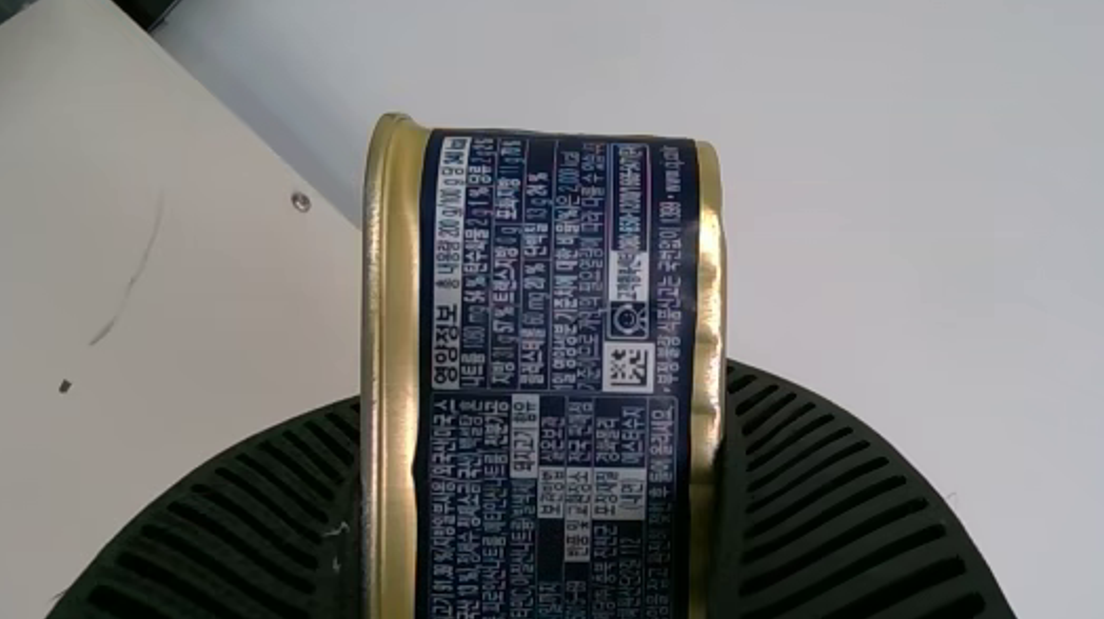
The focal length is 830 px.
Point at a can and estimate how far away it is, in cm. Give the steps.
Position in the image: (557, 573)
Endpoints: (362, 437), (718, 442)
Apparent span = sqrt((718 - 362)^2 + (442 - 437)^2) = 356 px
Actual span: about 4.6 cm
Depth = focal length * actual span / apparent span = 830 * 4.6 / 356 = 10.7 cm
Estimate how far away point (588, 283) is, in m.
0.11
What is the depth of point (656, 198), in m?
0.11
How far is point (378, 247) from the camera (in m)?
0.10
